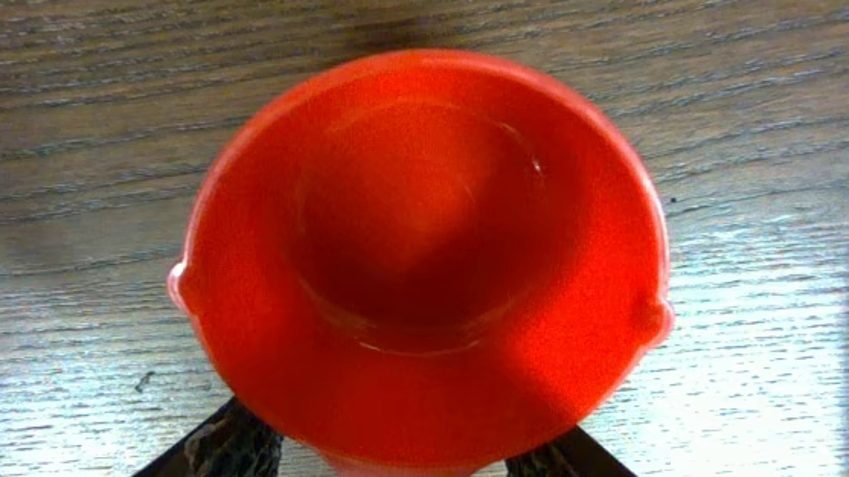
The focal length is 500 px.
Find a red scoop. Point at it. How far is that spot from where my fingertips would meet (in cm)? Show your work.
Where the fingertips would meet: at (398, 409), depth ~ 9.5 cm
Red scoop: at (418, 249), depth ~ 8.7 cm
Ahead = object depth - fingertip depth = 8.7 - 9.5 = -0.8 cm
Right of the fingertips ~ 0.4 cm
Down from the fingertips ~ -3.1 cm
Straight-line distance = sqrt(ahead**2 + right**2 + down**2) = sqrt((-0.8)**2 + 0.4**2 + (-3.1)**2) = 3.2 cm
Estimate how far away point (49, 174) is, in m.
0.085
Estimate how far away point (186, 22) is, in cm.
8.0
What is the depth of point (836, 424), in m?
0.103
